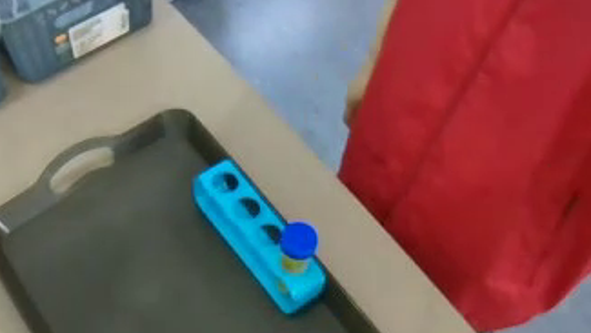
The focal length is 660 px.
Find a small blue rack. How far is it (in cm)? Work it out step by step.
Pixel: (228, 199)
Edge pixels: (207, 170), (312, 301)
Apparent size = sqrt((312 - 207)^2 + (301 - 170)^2) = 168 px
Physical size: about 17.5 cm
Distance from the camera = focal length * physical size / apparent size = 660 * 17.5 / 168 = 68.8 cm
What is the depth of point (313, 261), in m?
0.642
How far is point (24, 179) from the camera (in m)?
0.759
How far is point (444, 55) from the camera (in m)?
0.567
